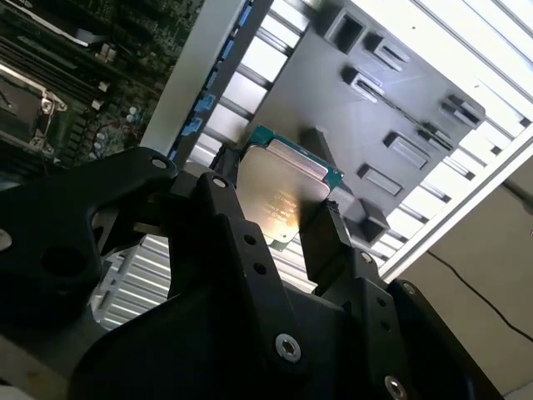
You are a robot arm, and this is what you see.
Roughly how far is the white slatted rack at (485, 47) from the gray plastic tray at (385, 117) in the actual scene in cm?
About 11.8 cm
